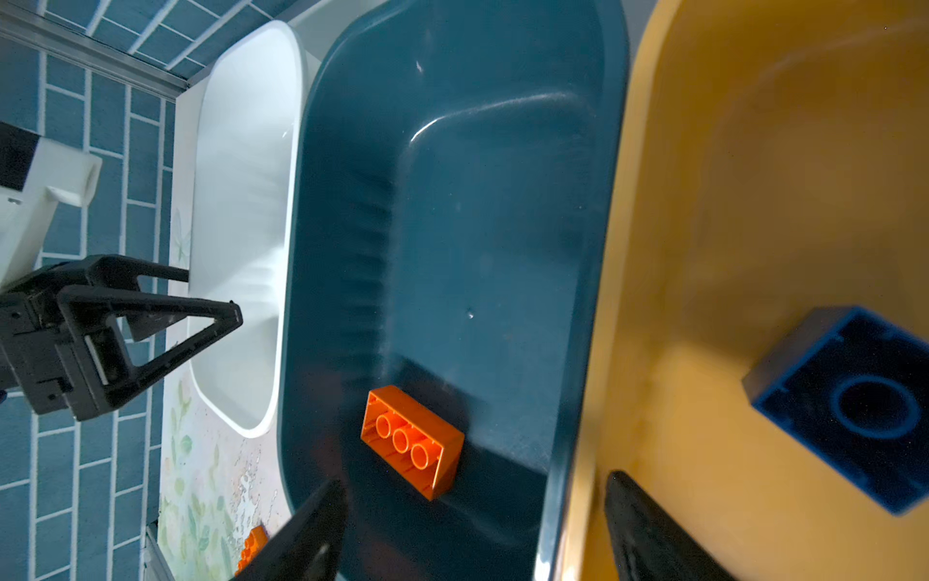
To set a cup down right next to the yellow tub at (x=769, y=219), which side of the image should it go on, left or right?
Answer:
right
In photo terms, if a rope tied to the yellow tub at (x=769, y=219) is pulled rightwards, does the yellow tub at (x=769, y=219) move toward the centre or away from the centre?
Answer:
away from the centre
